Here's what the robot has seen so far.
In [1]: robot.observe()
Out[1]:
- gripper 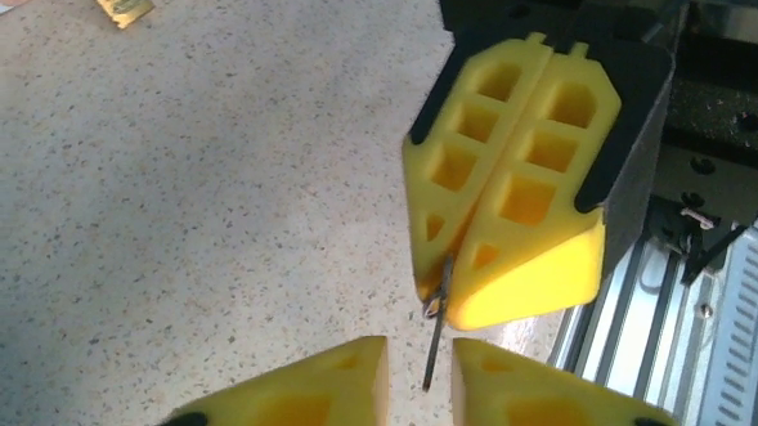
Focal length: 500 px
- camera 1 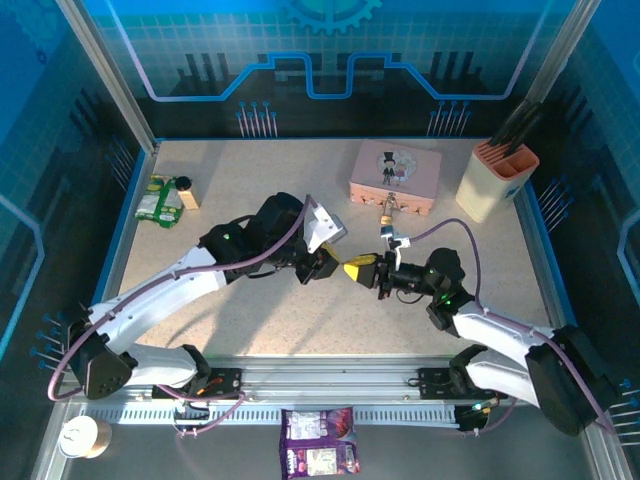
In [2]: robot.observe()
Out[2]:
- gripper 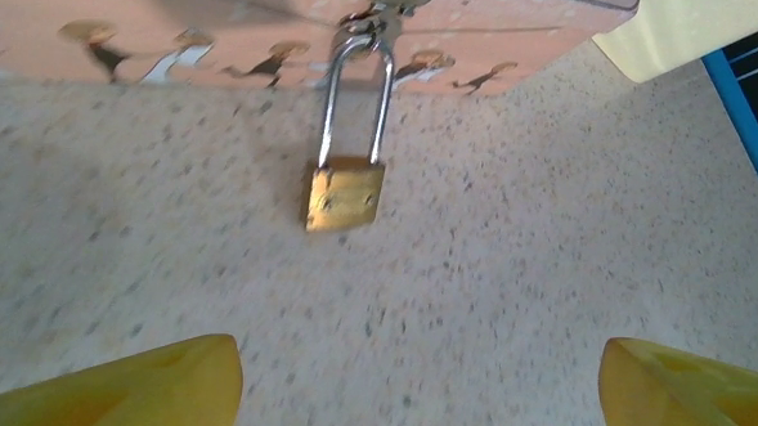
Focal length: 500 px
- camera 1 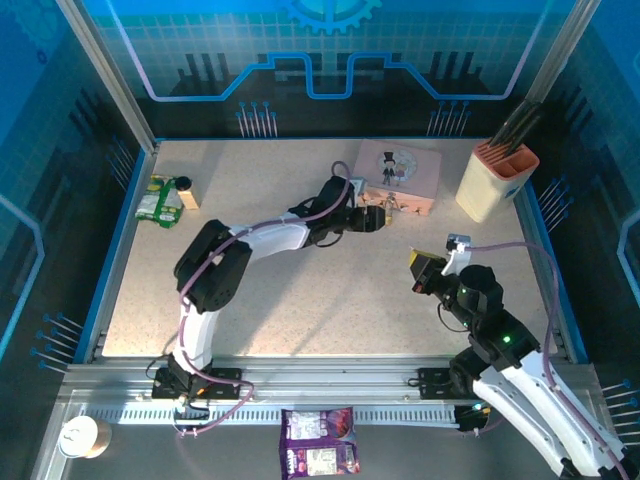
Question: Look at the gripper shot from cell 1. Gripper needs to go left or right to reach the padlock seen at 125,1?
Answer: left

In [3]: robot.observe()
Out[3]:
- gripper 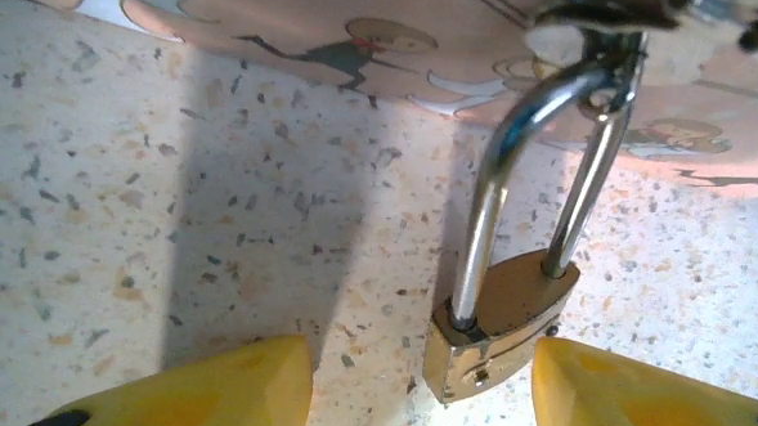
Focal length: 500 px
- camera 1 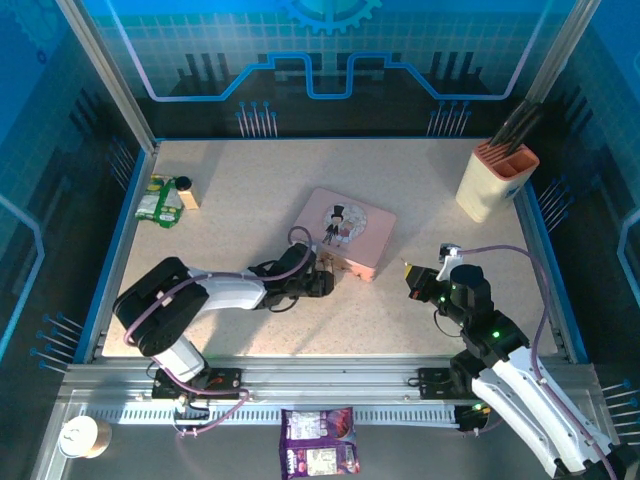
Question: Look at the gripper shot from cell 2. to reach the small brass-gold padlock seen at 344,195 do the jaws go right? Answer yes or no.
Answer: no

